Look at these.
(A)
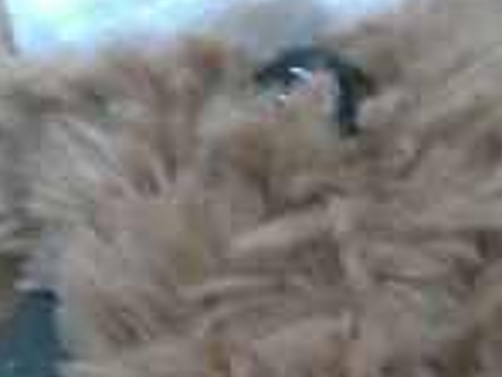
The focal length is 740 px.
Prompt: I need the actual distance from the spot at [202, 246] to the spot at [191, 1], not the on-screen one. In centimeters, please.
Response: Somewhere around 2.9 cm.

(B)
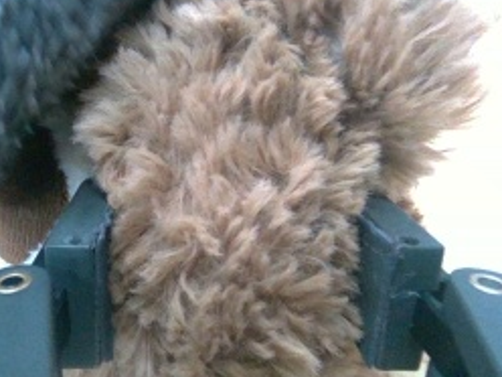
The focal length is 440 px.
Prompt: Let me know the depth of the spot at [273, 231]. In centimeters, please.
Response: Maybe 7.8 cm.

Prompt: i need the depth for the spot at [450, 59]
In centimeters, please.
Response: About 8.5 cm from the camera.

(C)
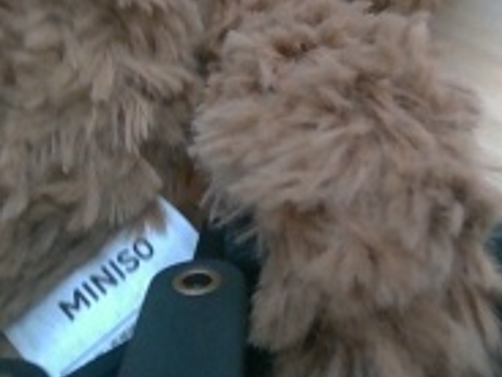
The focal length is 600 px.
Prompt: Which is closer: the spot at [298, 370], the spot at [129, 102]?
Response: The spot at [298, 370], it seems.

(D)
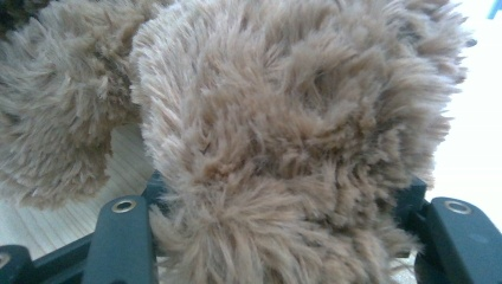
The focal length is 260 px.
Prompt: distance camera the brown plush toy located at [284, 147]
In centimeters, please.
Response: Close to 7.0 cm.

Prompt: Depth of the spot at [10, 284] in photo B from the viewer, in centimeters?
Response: It's 6.5 cm away.

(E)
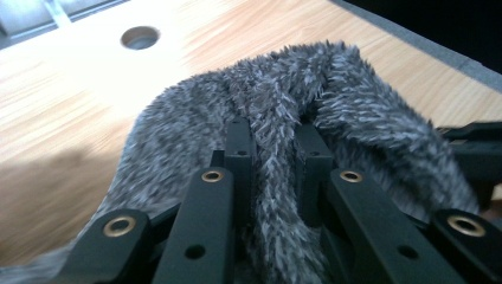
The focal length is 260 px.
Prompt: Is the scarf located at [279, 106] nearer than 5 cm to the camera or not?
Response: No.

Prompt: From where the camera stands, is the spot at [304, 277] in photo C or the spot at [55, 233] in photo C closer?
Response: The spot at [304, 277] in photo C, it seems.

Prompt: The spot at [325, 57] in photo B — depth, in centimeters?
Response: It's 8.3 cm away.

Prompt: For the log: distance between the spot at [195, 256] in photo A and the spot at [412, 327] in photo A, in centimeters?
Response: Around 2.2 cm, point to point.

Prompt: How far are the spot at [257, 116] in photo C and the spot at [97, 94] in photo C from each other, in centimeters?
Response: 4.3 cm

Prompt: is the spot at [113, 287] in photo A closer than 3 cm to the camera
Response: No.

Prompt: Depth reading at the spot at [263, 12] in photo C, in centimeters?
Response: 12.2 cm from the camera.

